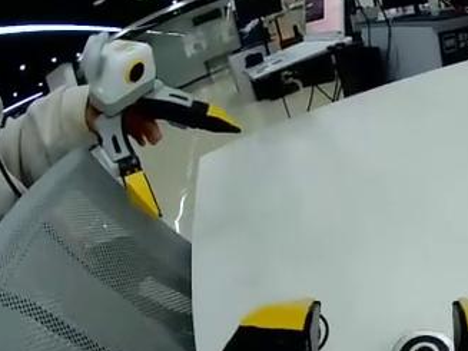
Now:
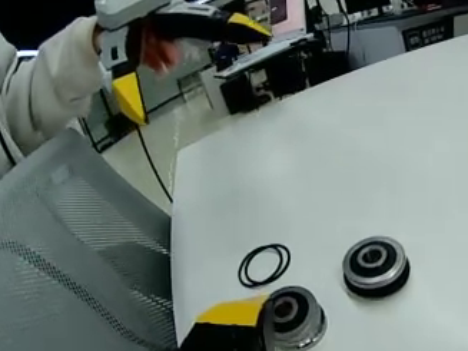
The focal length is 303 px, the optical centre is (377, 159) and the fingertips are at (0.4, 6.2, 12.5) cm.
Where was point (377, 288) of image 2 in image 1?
out of view
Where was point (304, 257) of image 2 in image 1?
[344, 338]
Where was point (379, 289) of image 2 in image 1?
out of view
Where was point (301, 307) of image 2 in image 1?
out of view
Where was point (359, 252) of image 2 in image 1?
[410, 348]
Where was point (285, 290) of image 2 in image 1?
out of view
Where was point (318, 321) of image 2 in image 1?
out of view
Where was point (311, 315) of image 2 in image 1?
out of view
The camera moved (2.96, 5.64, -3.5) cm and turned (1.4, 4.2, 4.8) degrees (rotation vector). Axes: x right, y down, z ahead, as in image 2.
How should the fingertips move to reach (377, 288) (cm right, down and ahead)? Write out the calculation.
Same point in image 1: out of view, so can't triangulate
Depth ≈ 17.3 cm
Right of the camera ≈ 0.0 cm
Down from the camera ≈ 7.8 cm
Offset = (right, down, depth) - fingertips = (0.0, 7.8, 17.3) - (0.4, 6.2, 12.5) = (-0.4, 1.6, 4.8) cm
Between the fingers? no
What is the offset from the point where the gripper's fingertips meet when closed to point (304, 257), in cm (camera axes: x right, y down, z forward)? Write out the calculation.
Same point in image 1: (344, 338)
Lens distortion: too large to triangulate
Depth ≈ 22.7 cm
Right of the camera ≈ -5.8 cm
Down from the camera ≈ 7.7 cm
Offset = (right, down, depth) - fingertips = (-5.8, 7.7, 22.7) - (0.4, 6.2, 12.5) = (-6.2, 1.5, 10.2) cm
Between the fingers? no
